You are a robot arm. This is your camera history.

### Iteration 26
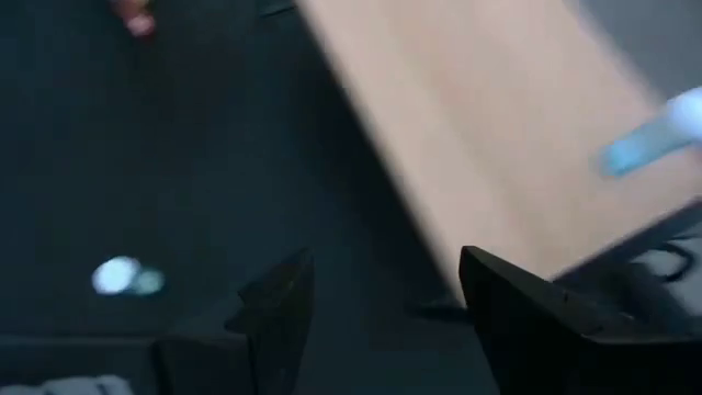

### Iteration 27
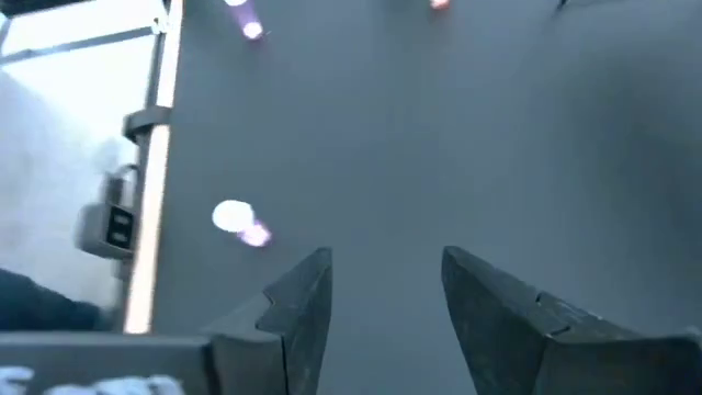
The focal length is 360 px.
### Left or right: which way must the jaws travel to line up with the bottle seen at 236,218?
left

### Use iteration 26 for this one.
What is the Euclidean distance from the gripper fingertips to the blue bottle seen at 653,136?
20 cm

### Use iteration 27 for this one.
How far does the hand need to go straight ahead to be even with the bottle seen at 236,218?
18 cm

